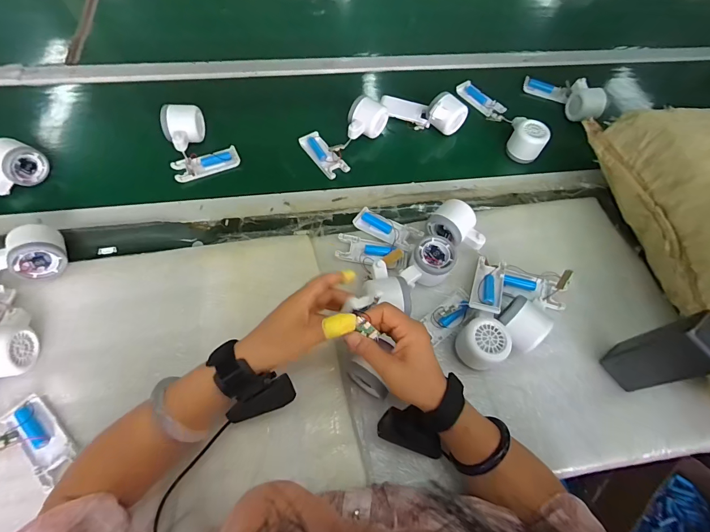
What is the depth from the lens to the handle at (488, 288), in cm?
49.3
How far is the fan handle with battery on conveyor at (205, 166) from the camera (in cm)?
58.6
